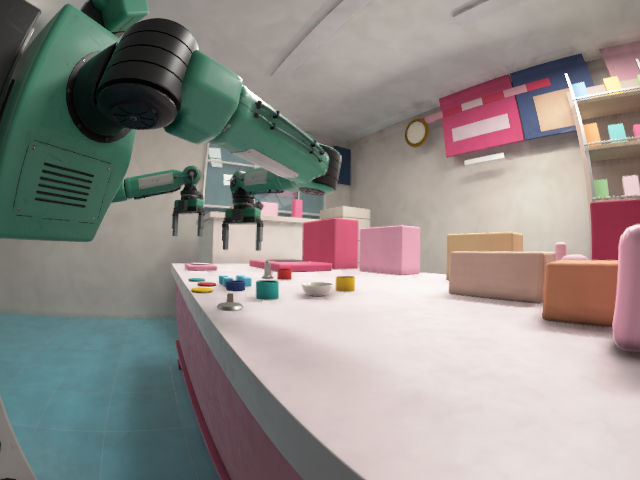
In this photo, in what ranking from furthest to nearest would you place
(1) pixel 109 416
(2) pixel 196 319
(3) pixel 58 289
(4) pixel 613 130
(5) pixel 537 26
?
(3) pixel 58 289, (5) pixel 537 26, (4) pixel 613 130, (1) pixel 109 416, (2) pixel 196 319

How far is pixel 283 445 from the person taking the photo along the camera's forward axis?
0.222 metres

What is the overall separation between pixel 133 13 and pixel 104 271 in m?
3.646

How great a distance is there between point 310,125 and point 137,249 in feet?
10.609

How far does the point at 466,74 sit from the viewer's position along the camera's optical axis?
2503 mm

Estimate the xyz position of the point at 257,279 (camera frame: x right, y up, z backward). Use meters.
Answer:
(-0.281, -0.178, -1.226)

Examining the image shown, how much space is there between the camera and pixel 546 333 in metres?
0.353

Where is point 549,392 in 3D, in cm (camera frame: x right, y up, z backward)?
(23.3, -15.5, -18.4)

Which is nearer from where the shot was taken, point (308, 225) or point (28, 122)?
point (28, 122)

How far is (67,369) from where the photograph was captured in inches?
53.51

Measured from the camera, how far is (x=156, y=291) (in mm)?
3257

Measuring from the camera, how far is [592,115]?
58.45 inches

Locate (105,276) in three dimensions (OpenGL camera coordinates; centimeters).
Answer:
(-280.1, -47.7, -287.0)

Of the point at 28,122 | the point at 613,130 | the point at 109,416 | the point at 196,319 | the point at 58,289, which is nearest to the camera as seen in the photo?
the point at 28,122

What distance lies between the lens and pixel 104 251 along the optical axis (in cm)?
287.3

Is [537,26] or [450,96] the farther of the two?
[450,96]

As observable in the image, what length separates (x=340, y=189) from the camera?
16.223 ft

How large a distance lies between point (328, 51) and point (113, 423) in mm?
3482

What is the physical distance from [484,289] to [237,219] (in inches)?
30.60

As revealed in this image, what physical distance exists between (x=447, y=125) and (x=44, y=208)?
3.747 meters

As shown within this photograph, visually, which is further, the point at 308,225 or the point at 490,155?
the point at 490,155

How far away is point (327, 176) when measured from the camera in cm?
55.1

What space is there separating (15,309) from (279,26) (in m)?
4.706
